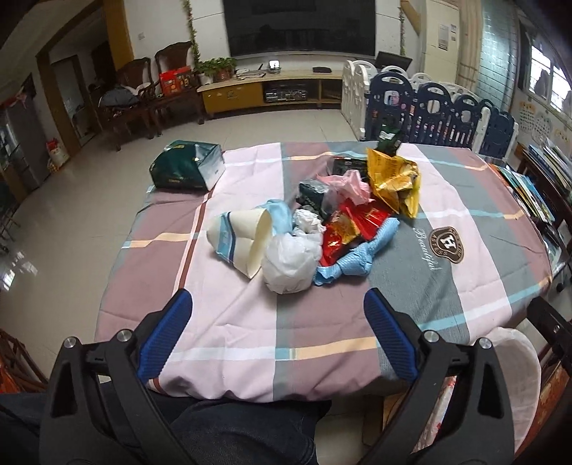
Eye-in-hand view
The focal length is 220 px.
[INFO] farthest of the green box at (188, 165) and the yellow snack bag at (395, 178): the green box
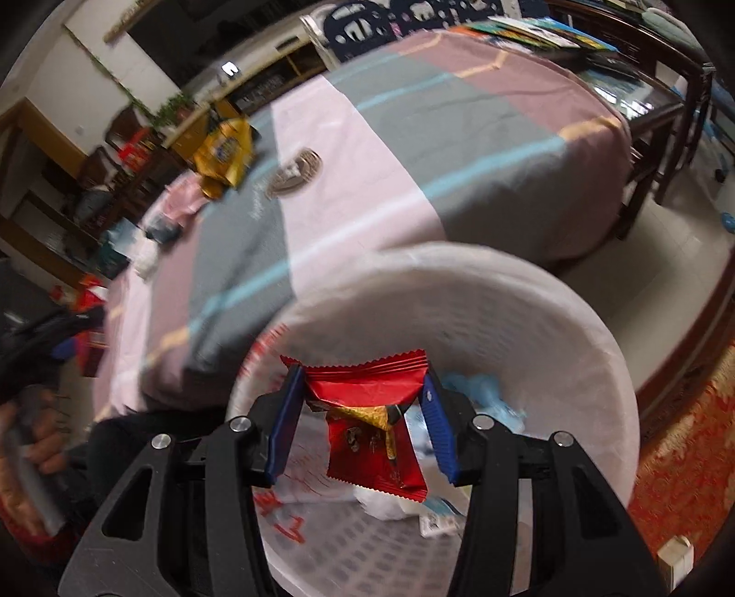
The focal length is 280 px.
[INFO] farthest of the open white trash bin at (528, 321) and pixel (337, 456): the open white trash bin at (528, 321)
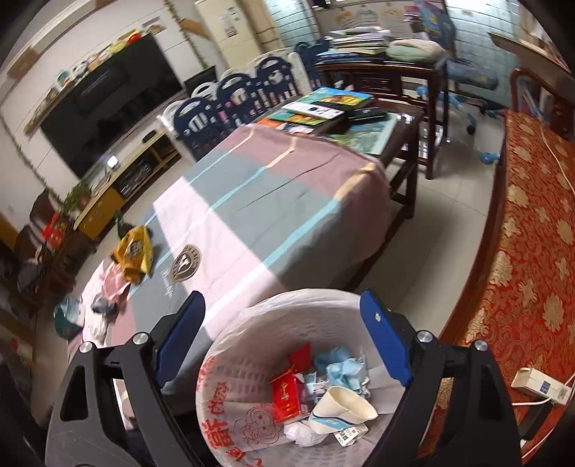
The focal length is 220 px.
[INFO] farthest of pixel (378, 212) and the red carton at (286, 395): pixel (378, 212)
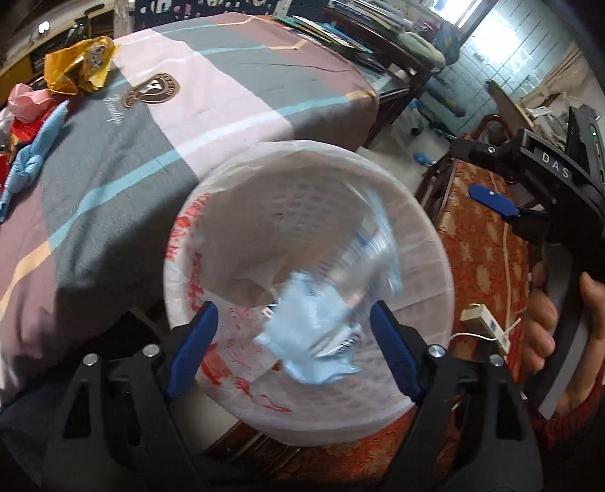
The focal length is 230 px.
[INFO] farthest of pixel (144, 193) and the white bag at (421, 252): the white bag at (421, 252)
